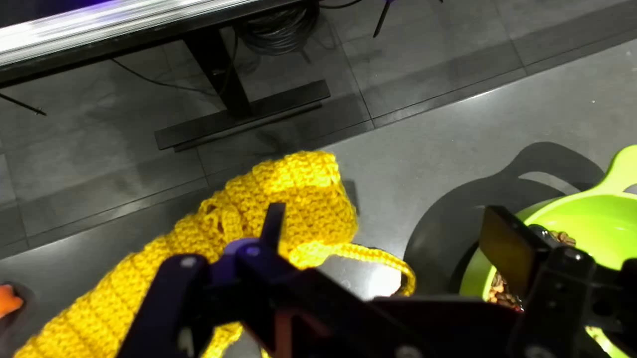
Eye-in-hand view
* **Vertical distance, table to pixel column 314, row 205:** 6.4 cm
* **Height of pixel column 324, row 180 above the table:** 6.2 cm
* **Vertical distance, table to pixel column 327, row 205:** 6.3 cm
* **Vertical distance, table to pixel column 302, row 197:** 6.3 cm
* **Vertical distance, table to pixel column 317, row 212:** 6.4 cm
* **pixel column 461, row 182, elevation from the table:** 0.0 cm
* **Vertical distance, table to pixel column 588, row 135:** 0.0 cm
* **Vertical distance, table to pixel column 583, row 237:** 2.4 cm
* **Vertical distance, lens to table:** 32.1 cm
